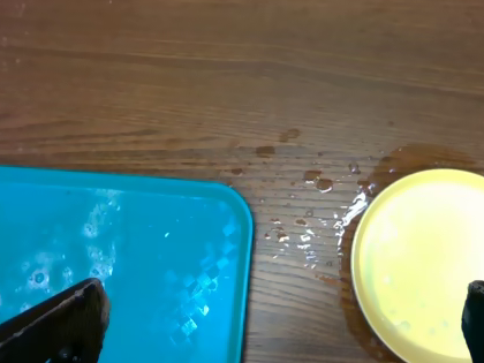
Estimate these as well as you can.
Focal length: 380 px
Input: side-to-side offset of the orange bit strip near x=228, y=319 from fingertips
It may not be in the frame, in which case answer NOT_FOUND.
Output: NOT_FOUND
